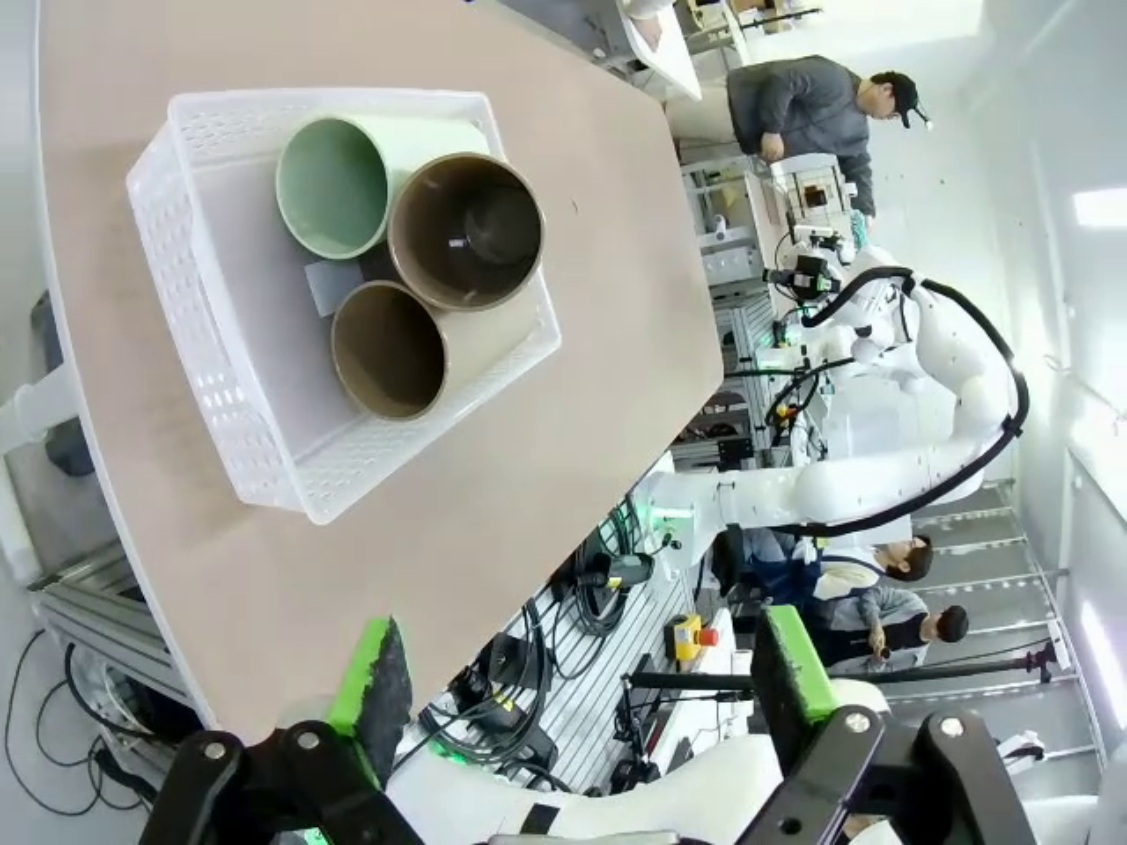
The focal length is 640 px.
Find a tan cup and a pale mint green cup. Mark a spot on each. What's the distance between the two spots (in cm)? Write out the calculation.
Tan cup: at (405, 352), depth ≈ 41.2 cm
Pale mint green cup: at (346, 166), depth ≈ 36.2 cm
Difference across the image ≈ 11.9 cm
Depth difference = 41.2 - 36.2 = 5.0 cm
Total distance = sqrt(difference across the image^2 + depth difference^2) = sqrt(11.9^2 + 5.0^2) = 12.9 cm
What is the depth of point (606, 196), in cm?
80.0
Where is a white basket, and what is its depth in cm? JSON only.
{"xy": [265, 418], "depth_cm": 25.8}
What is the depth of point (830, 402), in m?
2.693
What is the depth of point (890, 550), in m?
2.646
